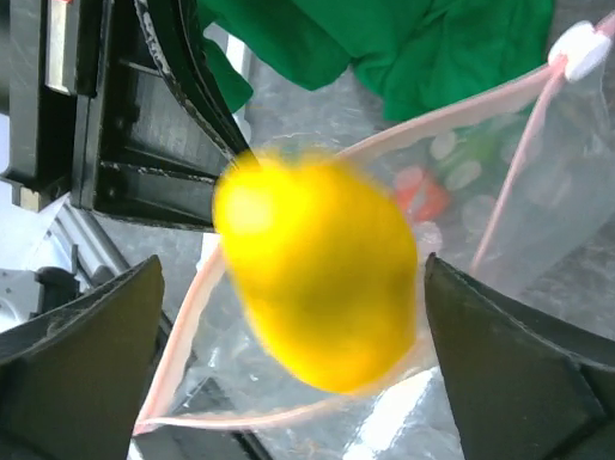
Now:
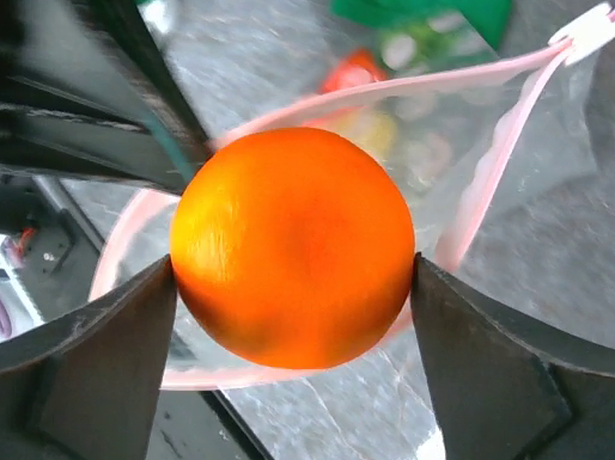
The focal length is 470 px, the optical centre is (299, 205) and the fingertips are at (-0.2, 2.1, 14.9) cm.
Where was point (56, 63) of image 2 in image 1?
[158, 133]
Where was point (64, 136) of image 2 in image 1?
[160, 194]
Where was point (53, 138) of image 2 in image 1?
[152, 195]
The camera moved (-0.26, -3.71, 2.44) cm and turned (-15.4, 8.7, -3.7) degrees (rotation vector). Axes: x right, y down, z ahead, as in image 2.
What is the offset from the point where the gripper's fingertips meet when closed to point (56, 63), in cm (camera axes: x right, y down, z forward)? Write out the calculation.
Same point in image 1: (158, 133)
Lens distortion: small
Without the rotation = (158, 133) rotated by (15.4, -8.7, 3.7) degrees = (69, -28)
Shift in y = -28 − 63 = -91 px
Pixels from centre = -28 − 205 = -233 px
Depth = (focal length × move down − pixels from centre × move ahead) ÷ shift = (470 × (-3.71) − (-233) × 2.44) ÷ (-91) = (-1743.7 − (-568.52)) ÷ (-91) = -1175.18 ÷ (-91) = 12.9 cm
Right of the camera = (x − centre x) × depth ÷ focal length = (56 − 299) × 12.9 ÷ 470 = -6.7 cm
Down from the camera = (y − centre y) × depth ÷ focal length = (63 − 205) × 12.9 ÷ 470 = -3.9 cm
From the fingertips = (right, down, depth) − fingertips = (-6.7, -3.9, 12.9) − (-0.2, 2.1, 14.9) = (-6.5, -6.0, -2.0) cm
Between the fingers? no
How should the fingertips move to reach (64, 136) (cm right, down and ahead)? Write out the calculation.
Same point in image 1: (160, 194)
Lens distortion: small
Without the rotation = (160, 194) rotated by (15.4, -8.7, 3.7) degrees = (74, 46)
Shift in y = 46 − 136 = -90 px
Pixels from centre = 46 − 205 = -159 px
Depth = (focal length × move down − pixels from centre × move ahead) ÷ shift = (470 × (-3.71) − (-159) × 2.44) ÷ (-90) = (-1743.7 − (-387.96)) ÷ (-90) = -1355.74 ÷ (-90) = 15.1 cm
Right of the camera = (x − centre x) × depth ÷ focal length = (64 − 299) × 15.1 ÷ 470 = -7.5 cm
Down from the camera = (y − centre y) × depth ÷ focal length = (136 − 205) × 15.1 ÷ 470 = -2.2 cm
From the fingertips = (right, down, depth) − fingertips = (-7.5, -2.2, 15.1) − (-0.2, 2.1, 14.9) = (-7.3, -4.3, 0.2) cm
Between the fingers? no
